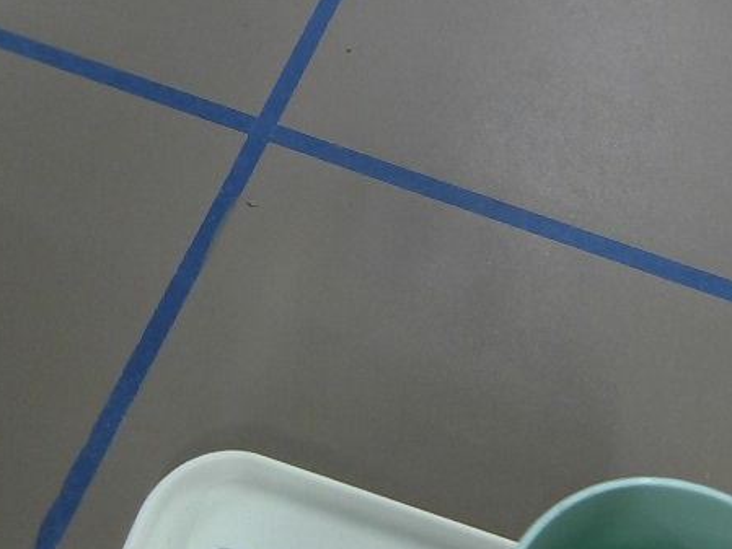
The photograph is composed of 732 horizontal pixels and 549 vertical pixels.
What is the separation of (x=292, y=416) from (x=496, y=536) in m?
0.095

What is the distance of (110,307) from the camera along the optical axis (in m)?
0.333

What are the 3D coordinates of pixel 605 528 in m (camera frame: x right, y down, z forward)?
(0.062, 0.066, 0.194)

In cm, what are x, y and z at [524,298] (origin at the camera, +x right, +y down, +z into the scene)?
(7.0, 1.1, 33.1)

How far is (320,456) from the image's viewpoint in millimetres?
311

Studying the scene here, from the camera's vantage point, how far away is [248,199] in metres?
0.349

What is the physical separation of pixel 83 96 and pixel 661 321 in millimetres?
289

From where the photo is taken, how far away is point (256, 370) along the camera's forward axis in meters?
0.323

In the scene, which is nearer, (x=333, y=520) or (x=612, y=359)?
(x=333, y=520)

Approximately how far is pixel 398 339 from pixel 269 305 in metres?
0.058

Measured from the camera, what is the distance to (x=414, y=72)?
37.1cm

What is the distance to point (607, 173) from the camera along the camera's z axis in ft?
1.155

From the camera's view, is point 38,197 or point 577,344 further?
point 38,197

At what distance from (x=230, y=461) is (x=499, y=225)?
155 millimetres

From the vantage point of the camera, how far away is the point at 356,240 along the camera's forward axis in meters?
0.342

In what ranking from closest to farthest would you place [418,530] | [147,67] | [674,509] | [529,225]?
[674,509] → [418,530] → [529,225] → [147,67]

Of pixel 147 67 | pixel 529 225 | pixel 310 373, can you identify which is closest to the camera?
pixel 310 373

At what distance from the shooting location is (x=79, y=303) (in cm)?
33.3

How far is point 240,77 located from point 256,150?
0.042m

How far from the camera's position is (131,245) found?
0.342 metres

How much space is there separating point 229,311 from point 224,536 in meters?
0.091

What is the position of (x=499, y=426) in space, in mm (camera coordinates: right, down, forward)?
(56, 63, 313)

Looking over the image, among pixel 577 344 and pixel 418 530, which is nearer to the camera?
pixel 418 530
